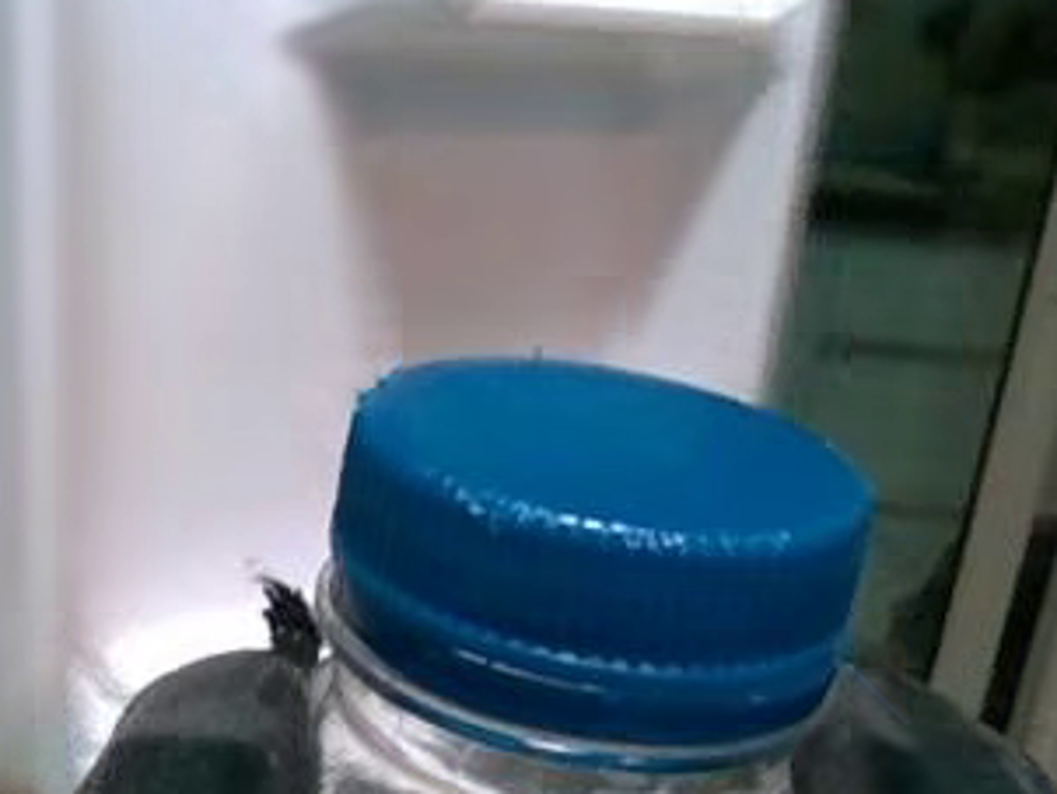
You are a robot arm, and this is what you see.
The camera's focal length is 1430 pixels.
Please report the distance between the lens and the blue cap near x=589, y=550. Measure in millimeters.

68 millimeters

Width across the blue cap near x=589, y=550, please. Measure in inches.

1.1 inches

